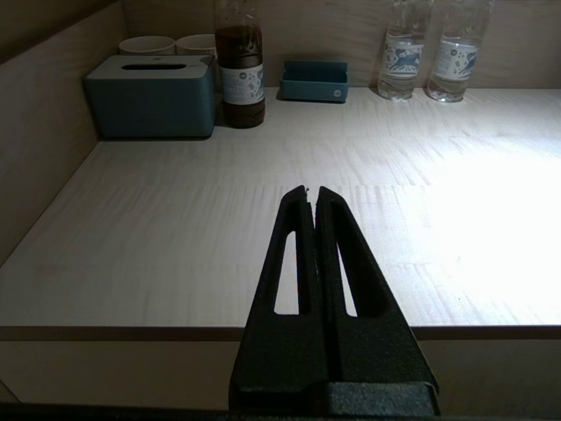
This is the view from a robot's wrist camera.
### Tell me by how much the surface at (339, 15) is farther from the camera than the surface at (533, 309). Tell me briefly.
32.3 centimetres more distance.

### Can you tell how far the surface at (22, 319) is from the camera? Tell me briefly.
About 31.5 centimetres.

### Depth reading at the surface at (522, 399)? Tell me briefly.
Maybe 39.3 centimetres.

### What's the as-the-crow-flies distance from the surface at (522, 399) to the surface at (22, 319)? Tell me briefly.
Close to 48.4 centimetres.

### Is the surface at (71, 93) nearer the camera than the surface at (511, 324), or is it the reverse? Tell me briefly.
Looks like the surface at (511, 324).

### Between the surface at (339, 15) and the surface at (202, 179), how far is it? Tell me briefly.
39.1 centimetres

### please estimate depth for the surface at (202, 179)
Tell me briefly.
Around 47.8 centimetres.

### The surface at (511, 324) is how far from the surface at (533, 309)? Tell me briefly.
~2.9 centimetres

